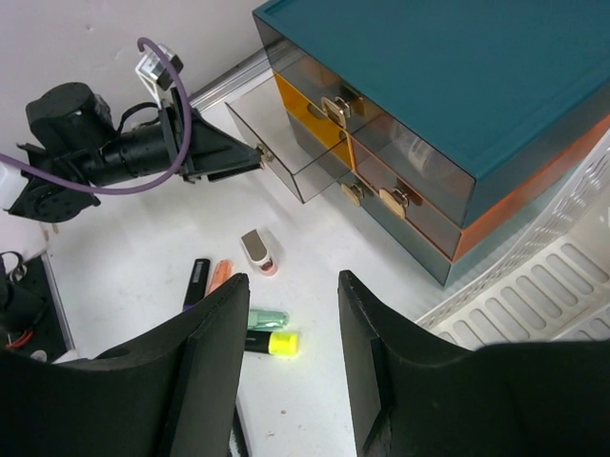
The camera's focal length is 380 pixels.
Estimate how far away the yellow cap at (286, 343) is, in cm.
47.5
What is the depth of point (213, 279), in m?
0.526
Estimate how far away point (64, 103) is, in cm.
37.6
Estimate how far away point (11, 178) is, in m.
0.381
